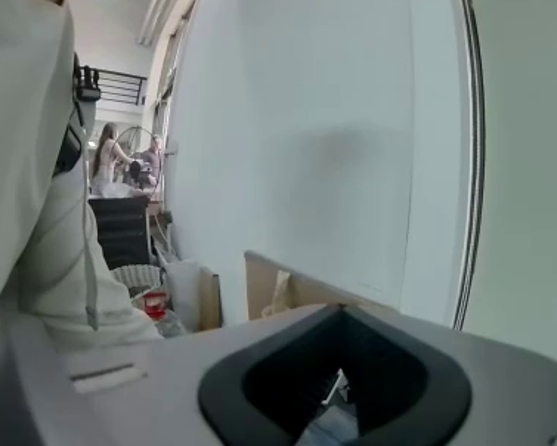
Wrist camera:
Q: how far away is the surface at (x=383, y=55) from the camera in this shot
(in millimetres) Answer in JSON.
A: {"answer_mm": 399}
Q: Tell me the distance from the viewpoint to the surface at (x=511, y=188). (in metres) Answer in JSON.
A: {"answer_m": 0.329}
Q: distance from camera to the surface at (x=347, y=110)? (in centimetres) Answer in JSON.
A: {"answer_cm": 49.8}
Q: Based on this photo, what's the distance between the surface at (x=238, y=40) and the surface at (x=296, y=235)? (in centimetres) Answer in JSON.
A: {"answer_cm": 102.6}
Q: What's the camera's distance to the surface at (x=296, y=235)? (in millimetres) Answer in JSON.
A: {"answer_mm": 686}
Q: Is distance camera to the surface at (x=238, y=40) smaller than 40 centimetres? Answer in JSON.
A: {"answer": false}
